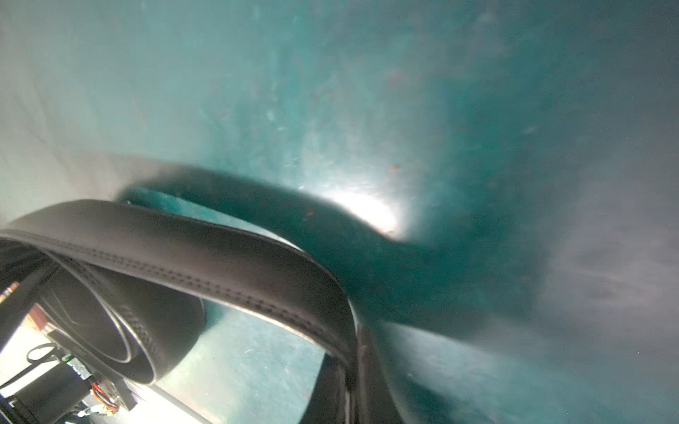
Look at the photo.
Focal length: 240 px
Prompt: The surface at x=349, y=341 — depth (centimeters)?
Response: 7.9

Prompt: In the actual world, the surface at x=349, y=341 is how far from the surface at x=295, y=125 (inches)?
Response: 2.8

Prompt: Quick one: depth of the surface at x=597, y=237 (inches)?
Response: 2.5

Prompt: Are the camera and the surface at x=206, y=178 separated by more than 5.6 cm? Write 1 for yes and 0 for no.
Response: 1

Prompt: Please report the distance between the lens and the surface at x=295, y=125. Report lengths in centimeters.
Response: 8.6

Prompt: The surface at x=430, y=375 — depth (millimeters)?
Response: 103

